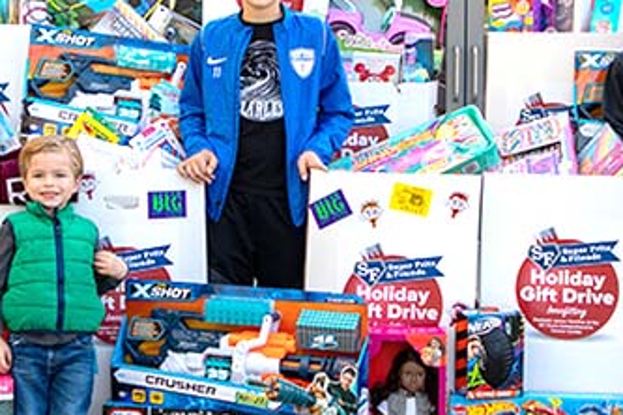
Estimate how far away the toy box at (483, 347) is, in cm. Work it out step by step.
Edge pixels: (488, 308), (488, 395)
True size: about 25.0 cm
Size in pixels = 395 - 308 = 87 px
Focal length: about 1250 px
Depth = focal length * true size / size in pixels = 1250 * 25.0 / 87 = 359.2 cm
